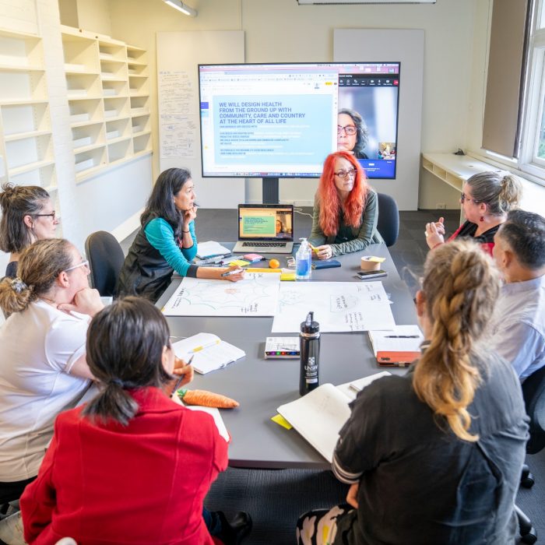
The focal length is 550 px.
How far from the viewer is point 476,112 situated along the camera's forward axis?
6500 millimetres

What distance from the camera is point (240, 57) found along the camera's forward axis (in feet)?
22.2

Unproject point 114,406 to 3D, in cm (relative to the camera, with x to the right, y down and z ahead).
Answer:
(-32, 27, 110)

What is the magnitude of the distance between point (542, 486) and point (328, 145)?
2.29 meters

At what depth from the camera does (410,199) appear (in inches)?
278

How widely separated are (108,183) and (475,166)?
12.6 ft

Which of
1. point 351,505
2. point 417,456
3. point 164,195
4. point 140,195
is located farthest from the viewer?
point 140,195

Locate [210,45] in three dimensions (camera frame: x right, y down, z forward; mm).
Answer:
(-768, -2816, 6781)

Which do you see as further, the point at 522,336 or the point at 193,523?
the point at 522,336

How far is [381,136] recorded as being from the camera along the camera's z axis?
180 inches

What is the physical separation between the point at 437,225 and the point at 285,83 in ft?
4.74

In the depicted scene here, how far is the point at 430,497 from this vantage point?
106cm

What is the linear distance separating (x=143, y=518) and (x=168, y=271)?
6.13 ft

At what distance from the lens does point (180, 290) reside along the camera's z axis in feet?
8.07

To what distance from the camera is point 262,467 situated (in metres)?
1.35

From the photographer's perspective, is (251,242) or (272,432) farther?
(251,242)

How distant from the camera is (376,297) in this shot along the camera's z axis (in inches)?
91.5

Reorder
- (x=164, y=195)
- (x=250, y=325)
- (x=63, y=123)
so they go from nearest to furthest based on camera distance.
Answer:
(x=250, y=325) → (x=164, y=195) → (x=63, y=123)

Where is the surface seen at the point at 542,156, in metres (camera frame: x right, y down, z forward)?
(2.32, -1.00, 4.70)

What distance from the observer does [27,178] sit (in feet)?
13.7

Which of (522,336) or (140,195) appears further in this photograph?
(140,195)

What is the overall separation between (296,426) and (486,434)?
1.72 ft

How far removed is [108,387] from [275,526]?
3.99 feet
